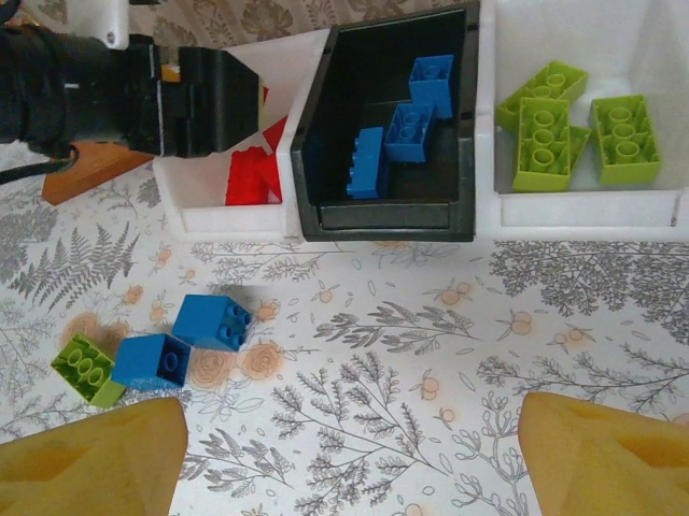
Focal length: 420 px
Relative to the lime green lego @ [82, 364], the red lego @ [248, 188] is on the right in the image.
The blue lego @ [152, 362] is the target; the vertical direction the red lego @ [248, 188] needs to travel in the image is down.
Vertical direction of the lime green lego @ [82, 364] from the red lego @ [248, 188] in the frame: down
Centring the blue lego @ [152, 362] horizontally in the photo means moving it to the right.
